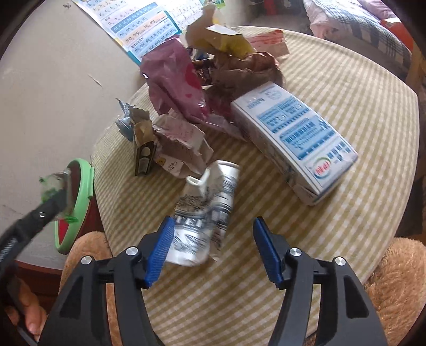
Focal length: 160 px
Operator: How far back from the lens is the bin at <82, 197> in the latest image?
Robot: 9.5 inches.
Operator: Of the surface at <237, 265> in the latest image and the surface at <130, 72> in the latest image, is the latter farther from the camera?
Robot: Yes.
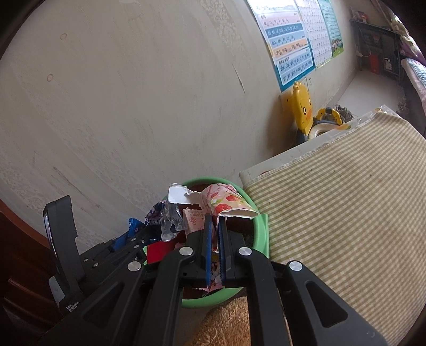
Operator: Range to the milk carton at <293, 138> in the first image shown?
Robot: 4.1 inches.
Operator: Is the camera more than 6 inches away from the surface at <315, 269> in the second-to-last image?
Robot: No.
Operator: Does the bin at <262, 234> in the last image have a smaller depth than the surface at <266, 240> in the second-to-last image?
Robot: No.
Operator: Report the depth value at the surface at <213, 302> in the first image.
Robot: 4.7 inches.
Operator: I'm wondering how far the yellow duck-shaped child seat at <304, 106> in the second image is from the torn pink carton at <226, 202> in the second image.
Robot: 25.9 inches.
